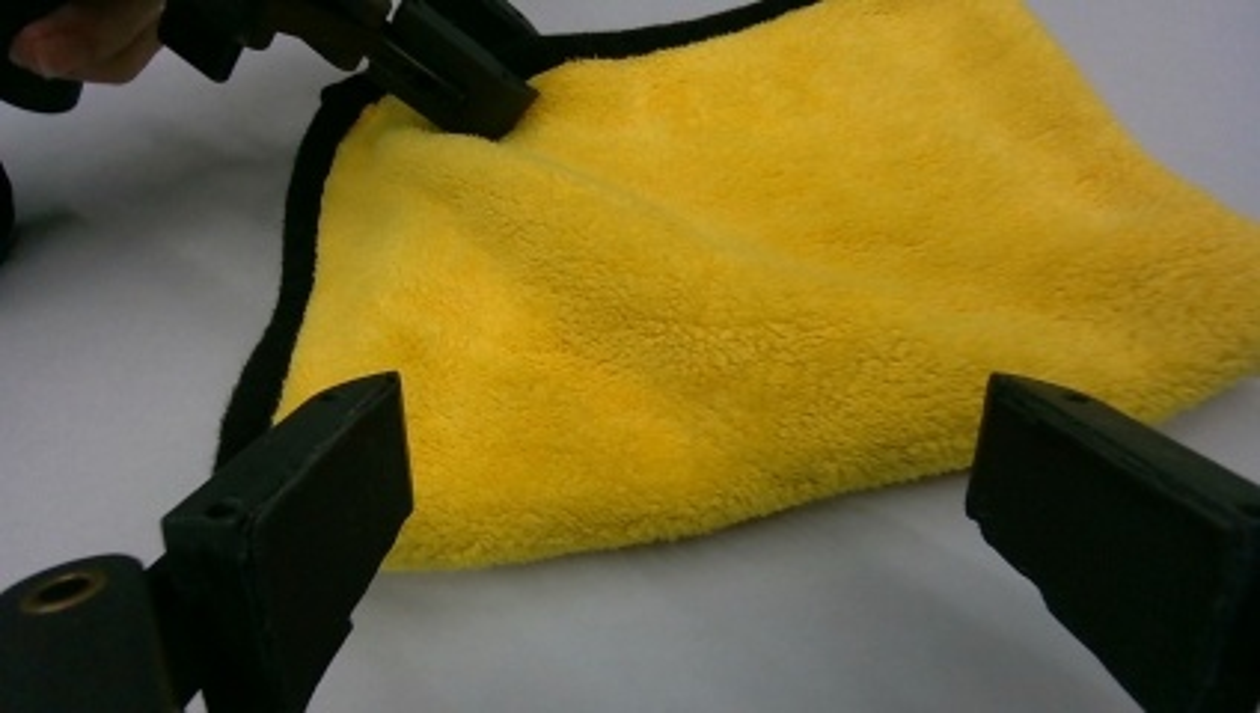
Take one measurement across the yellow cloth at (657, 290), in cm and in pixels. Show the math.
Physical span ~ 19.7 cm
Endpoints: (290, 373), (1172, 175)
Span in the image = sqrt((1172 - 290)**2 + (373 - 175)**2) = 904 px
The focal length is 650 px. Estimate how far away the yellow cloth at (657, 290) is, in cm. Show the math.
Depth = focal length * physical span / span in the image = 650 * 19.7 / 904 = 14.2 cm
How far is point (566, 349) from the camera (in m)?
0.138
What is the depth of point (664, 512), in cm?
12.2
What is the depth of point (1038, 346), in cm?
10.5
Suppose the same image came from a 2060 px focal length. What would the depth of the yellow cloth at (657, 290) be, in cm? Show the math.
Depth = focal length * physical span / span in the image = 2060 * 19.7 / 904 = 44.9 cm
